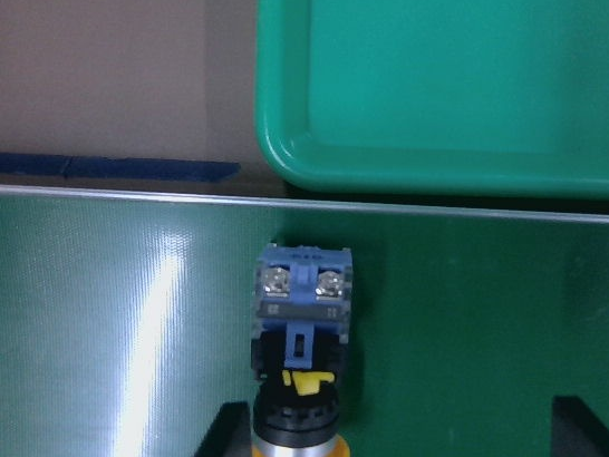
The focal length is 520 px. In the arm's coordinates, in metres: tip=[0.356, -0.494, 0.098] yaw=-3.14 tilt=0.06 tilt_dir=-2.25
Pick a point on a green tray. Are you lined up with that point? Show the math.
Green tray: pixel (539, 78)
Spot straight below the gripper: (387, 373)
Error right in the picture ≈ 0.080 m
Error up in the picture ≈ 0.121 m
Picture right, in the arm's axes = (cos(yaw), sin(yaw)) = (cos(-3.14), sin(-3.14)) = (-1.000, -0.002)
Picture up, in the arm's axes = (-sin(yaw), cos(yaw)) = (0.002, -1.000)
Move = error right × picture right + error up × picture up = 0.080 × (-1.000, -0.002) + 0.121 × (0.002, -1.000) = (-0.080, -0.121) m
Target = tip + move = (0.356, -0.494) + (-0.080, -0.121) = (0.276, -0.615) m
Length of the move = √((-0.080)² + (-0.121)²) = 0.145 m
Lined up (within 0.02 m)? 0.145 ≥ 0.02, so no
